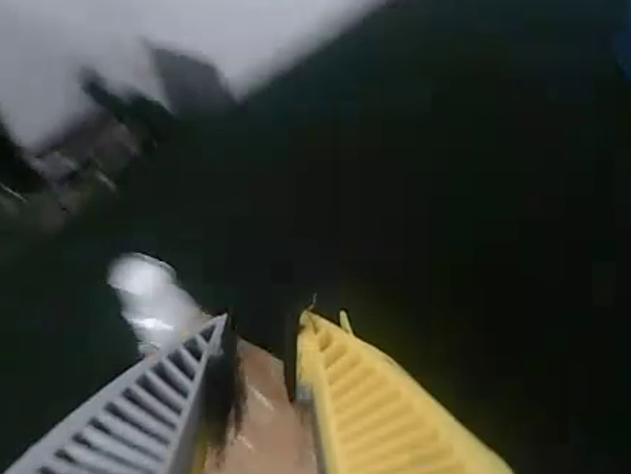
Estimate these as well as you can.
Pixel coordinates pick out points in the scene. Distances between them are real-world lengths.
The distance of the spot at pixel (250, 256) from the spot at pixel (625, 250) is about 253 mm.
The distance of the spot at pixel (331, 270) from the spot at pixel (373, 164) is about 113 mm.
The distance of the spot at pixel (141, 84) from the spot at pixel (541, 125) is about 1216 mm.
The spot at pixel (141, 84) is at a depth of 1534 mm.
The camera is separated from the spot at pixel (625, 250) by 409 mm.
